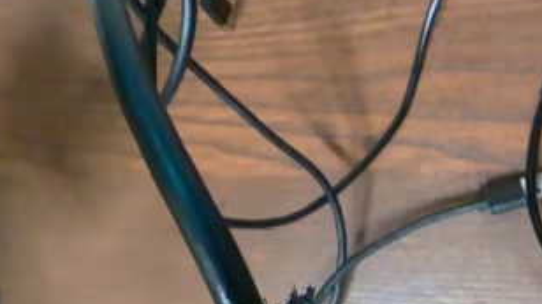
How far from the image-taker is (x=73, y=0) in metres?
0.416

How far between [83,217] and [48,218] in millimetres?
35

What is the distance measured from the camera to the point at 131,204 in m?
0.379

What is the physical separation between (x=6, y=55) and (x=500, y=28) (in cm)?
36.0

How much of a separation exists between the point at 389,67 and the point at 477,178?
73mm

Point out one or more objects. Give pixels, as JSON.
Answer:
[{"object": "black strand", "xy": [171, 169]}]

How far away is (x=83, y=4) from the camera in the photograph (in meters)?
0.410

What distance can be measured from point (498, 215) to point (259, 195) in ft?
0.429

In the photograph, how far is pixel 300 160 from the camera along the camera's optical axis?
0.323m

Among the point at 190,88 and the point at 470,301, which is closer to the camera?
the point at 470,301

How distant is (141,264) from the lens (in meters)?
0.372

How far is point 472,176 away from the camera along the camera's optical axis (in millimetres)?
285

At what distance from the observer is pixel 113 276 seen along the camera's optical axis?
0.382 meters

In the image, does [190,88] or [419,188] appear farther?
[190,88]

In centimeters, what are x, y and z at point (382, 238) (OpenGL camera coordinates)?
(5.8, -4.5, -30.1)

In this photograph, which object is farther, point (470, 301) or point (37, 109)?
point (37, 109)

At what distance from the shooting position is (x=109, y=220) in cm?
38.6

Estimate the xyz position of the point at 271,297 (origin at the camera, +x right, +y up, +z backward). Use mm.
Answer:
(0, -84, -328)
